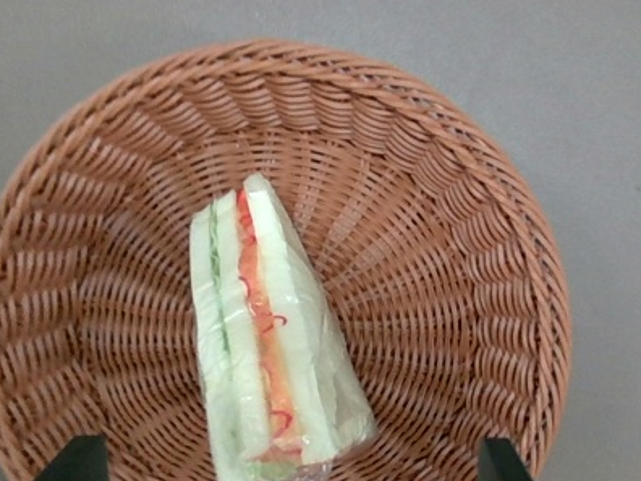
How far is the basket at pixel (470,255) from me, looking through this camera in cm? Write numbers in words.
thirty-three centimetres
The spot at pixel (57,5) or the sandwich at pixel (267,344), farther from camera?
the spot at pixel (57,5)
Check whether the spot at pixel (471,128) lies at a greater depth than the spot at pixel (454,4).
nope
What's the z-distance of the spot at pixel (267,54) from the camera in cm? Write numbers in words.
twenty-nine centimetres
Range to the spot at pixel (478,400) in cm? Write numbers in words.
thirty-four centimetres
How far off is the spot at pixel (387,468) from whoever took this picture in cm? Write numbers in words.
thirty-five centimetres
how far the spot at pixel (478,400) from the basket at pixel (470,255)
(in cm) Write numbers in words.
eight centimetres
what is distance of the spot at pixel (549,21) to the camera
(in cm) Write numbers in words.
thirty-three centimetres
